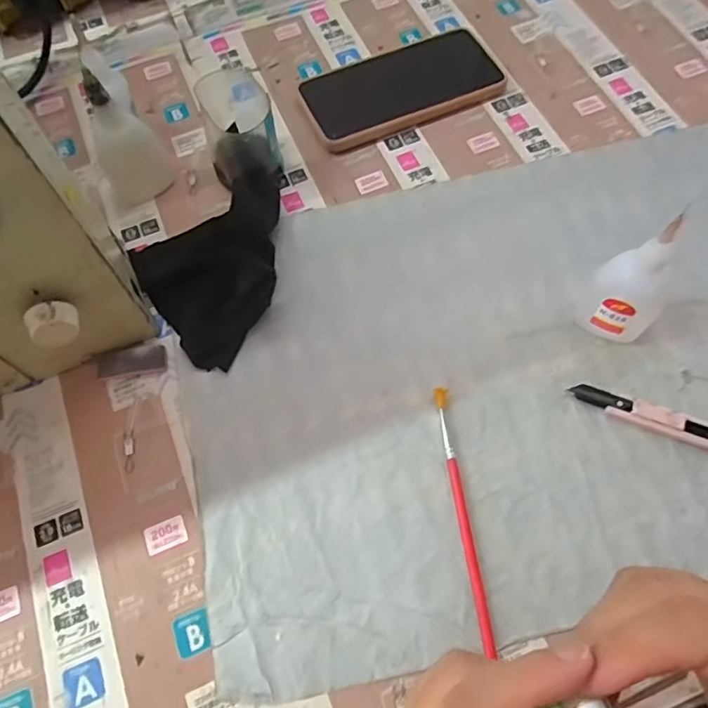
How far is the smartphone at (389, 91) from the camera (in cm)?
46.3
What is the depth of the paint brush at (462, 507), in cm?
31.6
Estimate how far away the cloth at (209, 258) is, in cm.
37.8
